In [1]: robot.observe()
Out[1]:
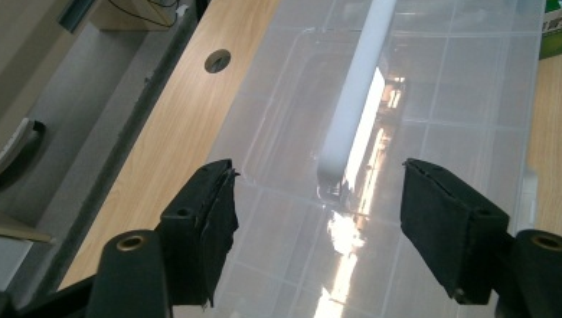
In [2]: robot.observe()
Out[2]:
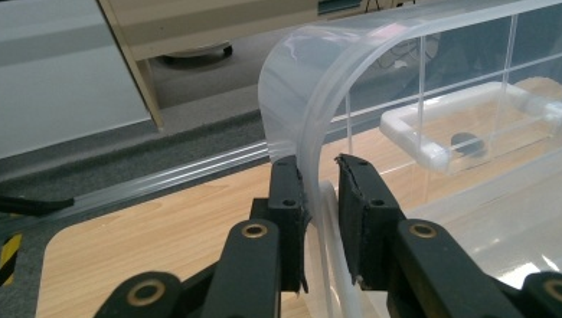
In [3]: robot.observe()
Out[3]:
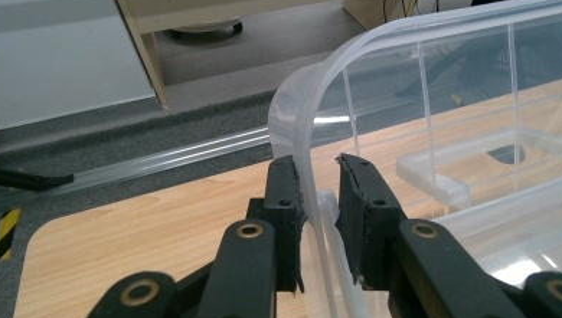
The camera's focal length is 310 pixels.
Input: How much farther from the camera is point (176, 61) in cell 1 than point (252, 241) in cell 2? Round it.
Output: 1.48 m
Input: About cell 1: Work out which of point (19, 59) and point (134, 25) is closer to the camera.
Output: point (19, 59)
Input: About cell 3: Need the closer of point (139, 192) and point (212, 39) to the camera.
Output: point (139, 192)
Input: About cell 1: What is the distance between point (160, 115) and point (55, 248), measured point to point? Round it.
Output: 1.17 m
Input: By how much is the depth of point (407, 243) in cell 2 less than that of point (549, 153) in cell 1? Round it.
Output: 0.23 m
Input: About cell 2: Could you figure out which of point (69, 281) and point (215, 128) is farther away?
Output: point (215, 128)
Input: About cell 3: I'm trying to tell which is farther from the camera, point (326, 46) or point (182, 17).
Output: point (326, 46)
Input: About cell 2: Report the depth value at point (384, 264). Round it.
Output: 0.08 m
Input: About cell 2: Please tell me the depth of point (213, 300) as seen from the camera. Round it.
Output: 0.05 m
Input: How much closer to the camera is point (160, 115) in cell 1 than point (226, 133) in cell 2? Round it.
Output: 0.88 m
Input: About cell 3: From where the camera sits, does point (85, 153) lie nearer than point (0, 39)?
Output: no
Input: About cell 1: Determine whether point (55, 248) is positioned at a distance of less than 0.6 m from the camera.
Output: no
